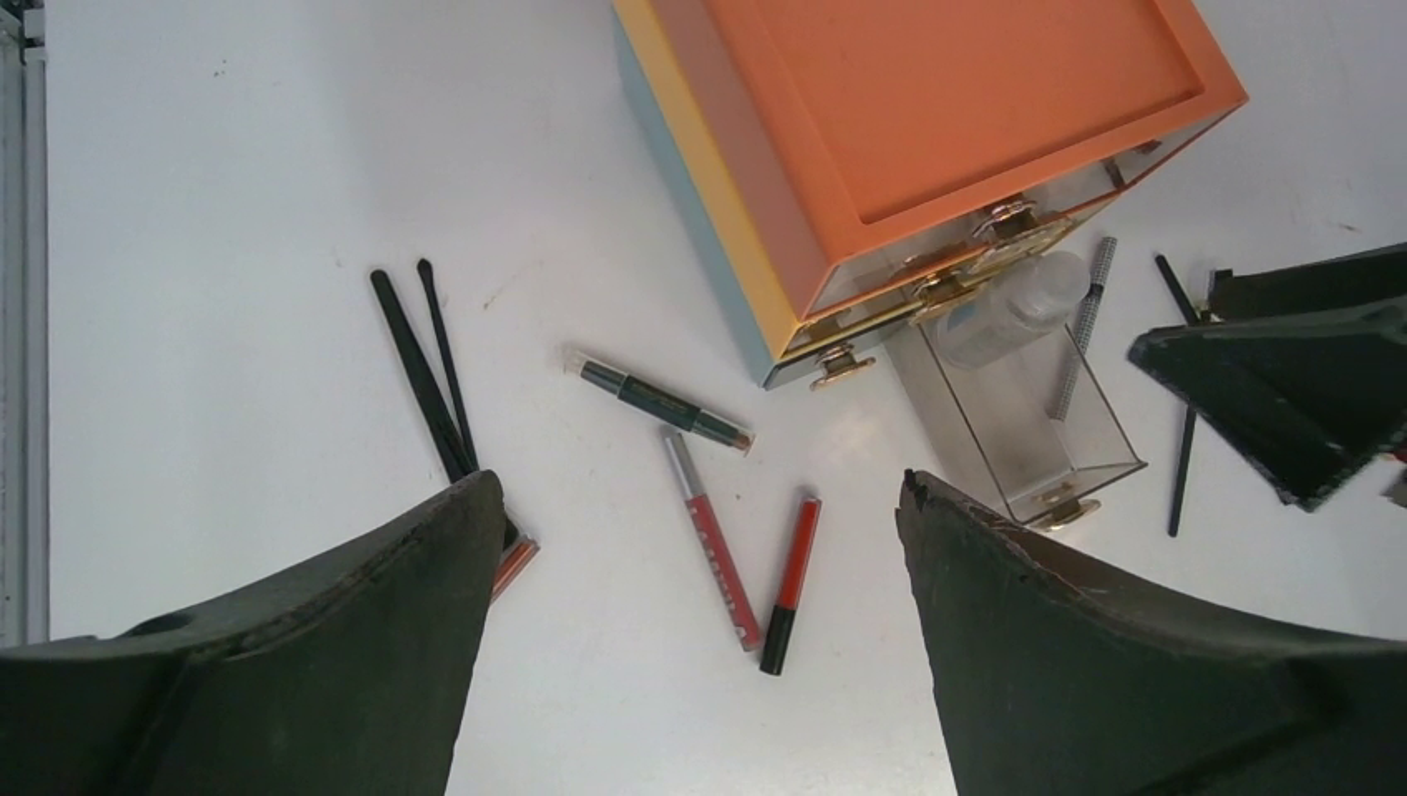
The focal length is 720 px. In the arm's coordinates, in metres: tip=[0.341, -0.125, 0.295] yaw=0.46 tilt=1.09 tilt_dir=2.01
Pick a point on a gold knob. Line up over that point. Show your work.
Gold knob: pixel (837, 360)
Going straight down, the gripper lands at: (682, 529)
Offset right in the picture ≈ 0.087 m
Offset up in the picture ≈ 0.093 m
Picture right, in the arm's axes = (cos(yaw), sin(yaw)) = (cos(0.46), sin(0.46)) = (0.896, 0.444)
Picture up, in the arm's axes = (-sin(yaw), cos(yaw)) = (-0.444, 0.896)
Move = offset right · picture right + offset up · picture up = 0.087 · (0.896, 0.444) + 0.093 · (-0.444, 0.896) = (0.037, 0.122) m
Goal = tip + move = (0.341, -0.125) + (0.037, 0.122) = (0.378, -0.003) m
Length of the move = √(0.037² + 0.122²) = 0.127 m
Lined up before moving (within 0.02 m)? 0.127 ≥ 0.02, so no
